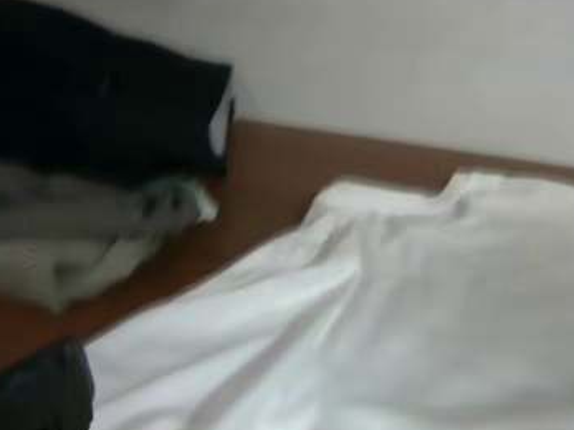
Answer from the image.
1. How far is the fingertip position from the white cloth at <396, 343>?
27.0 centimeters.
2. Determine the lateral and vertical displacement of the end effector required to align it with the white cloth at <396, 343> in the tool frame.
Right: 2.7 centimeters, down: 18.4 centimeters.
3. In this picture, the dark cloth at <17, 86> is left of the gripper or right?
Left.
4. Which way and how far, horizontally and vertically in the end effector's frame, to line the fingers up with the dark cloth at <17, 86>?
Left: 25.5 centimeters, down: 4.7 centimeters.
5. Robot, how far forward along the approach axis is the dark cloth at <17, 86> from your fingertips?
31.7 centimeters.
